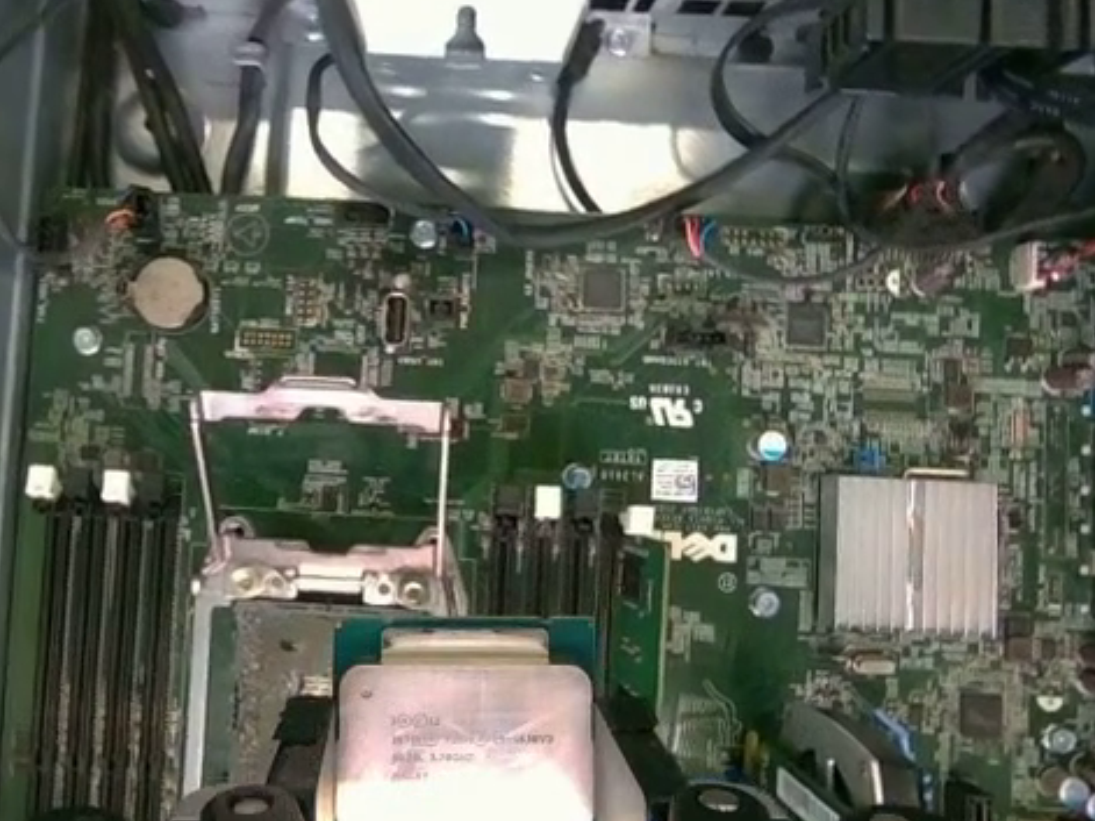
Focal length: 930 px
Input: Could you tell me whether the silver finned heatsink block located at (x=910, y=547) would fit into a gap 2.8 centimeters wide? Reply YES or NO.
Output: NO
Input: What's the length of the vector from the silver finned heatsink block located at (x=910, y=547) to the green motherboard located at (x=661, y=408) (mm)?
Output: Approximately 75 millimeters.
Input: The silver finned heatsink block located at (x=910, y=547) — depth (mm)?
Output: The camera is 247 millimeters from the silver finned heatsink block located at (x=910, y=547).
